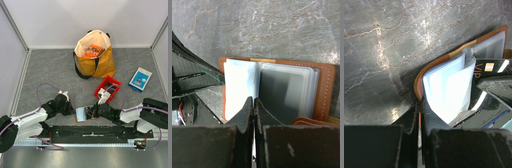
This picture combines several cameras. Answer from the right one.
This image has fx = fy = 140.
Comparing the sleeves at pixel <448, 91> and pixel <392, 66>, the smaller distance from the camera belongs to pixel <392, 66>.
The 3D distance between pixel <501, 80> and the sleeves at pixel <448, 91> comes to 6.2 centimeters.
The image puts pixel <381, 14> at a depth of 9.7 centimeters.
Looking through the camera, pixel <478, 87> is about 17.2 centimeters away.
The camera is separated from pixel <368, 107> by 12.0 centimeters.
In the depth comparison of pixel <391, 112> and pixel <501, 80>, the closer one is pixel <391, 112>.
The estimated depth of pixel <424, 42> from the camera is 12.9 centimeters.
